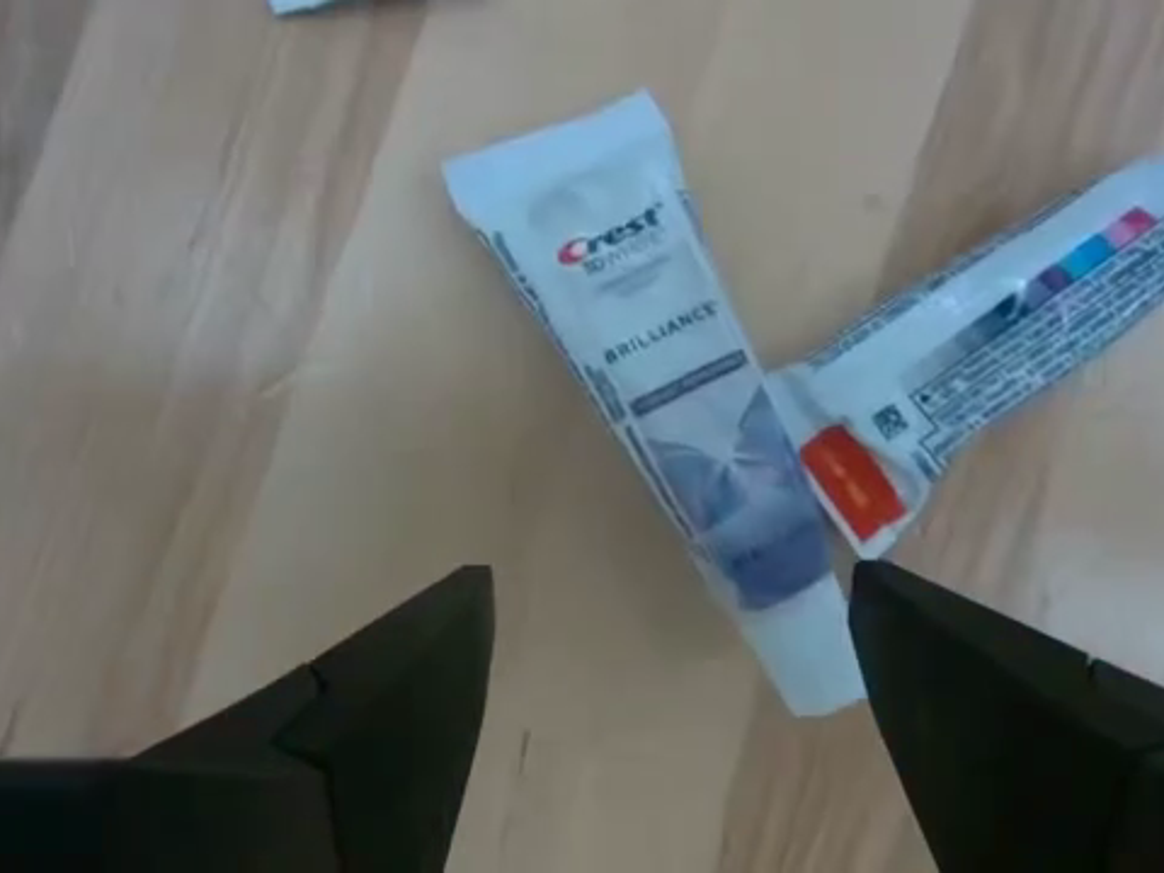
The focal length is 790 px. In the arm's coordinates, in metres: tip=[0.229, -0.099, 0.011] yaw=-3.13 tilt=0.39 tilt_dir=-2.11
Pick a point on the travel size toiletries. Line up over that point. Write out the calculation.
Travel size toiletries: at (665, 398)
Where the gripper would land: (632, 548)
Offset right in the picture ≈ 0.000 m
Offset up in the picture ≈ 0.026 m
Picture right, in the arm's axes = (cos(yaw), sin(yaw)) = (cos(-3.13), sin(-3.13)) = (-1.000, -0.012)
Picture up, in the arm's axes = (-sin(yaw), cos(yaw)) = (0.012, -1.000)
Move = offset right × picture right + offset up × picture up = 0.000 × (-1.000, -0.012) + 0.026 × (0.012, -1.000) = (0.000, -0.026) m
Goal = tip + move = (0.229, -0.099) + (0.000, -0.026) = (0.229, -0.125) m
Length of the move = √(0.000² + (-0.026)²) = 0.026 m
Already lined up (within 0.02 m)? 0.026 ≥ 0.02, so no
